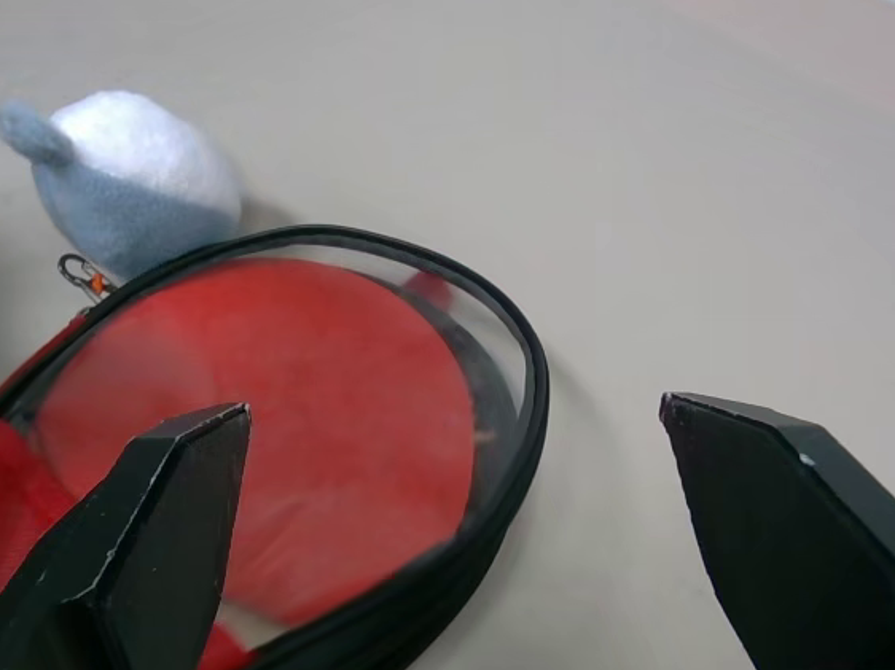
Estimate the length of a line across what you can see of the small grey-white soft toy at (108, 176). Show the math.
True size ≈ 6.5 cm
Edges: (49, 214), (191, 125)
Apparent size = √((191 - 49)² + (214 - 125)²) = 168 px
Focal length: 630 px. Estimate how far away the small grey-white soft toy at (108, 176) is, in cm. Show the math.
Depth = focal length × true size / apparent size = 630 × 6.5 / 168 = 24.4 cm
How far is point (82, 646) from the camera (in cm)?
5.8
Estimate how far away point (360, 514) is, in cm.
19.2
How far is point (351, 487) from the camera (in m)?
0.197
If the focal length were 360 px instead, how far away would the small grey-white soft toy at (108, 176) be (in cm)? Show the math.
Depth = focal length × true size / apparent size = 360 × 6.5 / 168 = 13.9 cm
